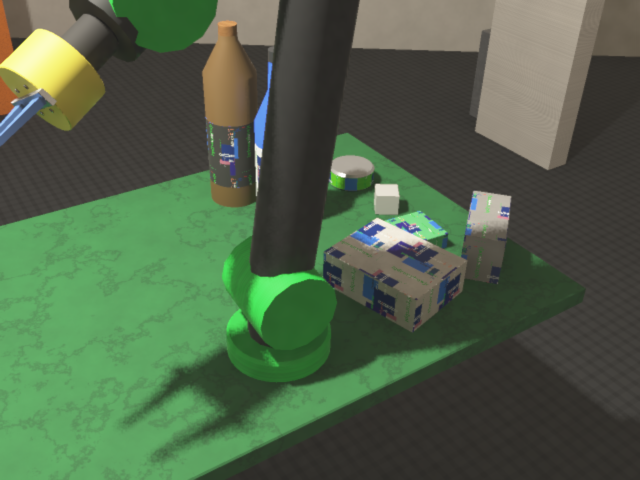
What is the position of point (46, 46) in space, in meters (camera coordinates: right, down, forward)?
(-0.244, -0.173, 0.634)

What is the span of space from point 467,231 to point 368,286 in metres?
0.178

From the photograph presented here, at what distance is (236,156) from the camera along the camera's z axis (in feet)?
3.932

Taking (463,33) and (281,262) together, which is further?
(463,33)

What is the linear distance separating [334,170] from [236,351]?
50.0 centimetres

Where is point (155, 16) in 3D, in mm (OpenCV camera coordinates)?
(-157, -213, 677)

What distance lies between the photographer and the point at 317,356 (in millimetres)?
905

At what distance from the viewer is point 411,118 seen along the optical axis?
335.0cm

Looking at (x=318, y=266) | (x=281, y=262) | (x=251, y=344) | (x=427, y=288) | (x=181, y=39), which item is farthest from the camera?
(x=318, y=266)

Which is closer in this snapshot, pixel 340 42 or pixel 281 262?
pixel 340 42

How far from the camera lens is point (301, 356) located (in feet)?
2.932

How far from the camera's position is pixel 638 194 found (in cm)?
280.0

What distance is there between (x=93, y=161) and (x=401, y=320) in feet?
7.349

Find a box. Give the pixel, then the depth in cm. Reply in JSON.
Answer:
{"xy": [486, 236], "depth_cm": 105.1}

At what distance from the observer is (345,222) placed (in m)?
1.221

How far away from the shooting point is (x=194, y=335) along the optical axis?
3.194 feet

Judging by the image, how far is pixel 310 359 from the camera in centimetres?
89.7

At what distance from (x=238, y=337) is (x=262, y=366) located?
5.7 cm
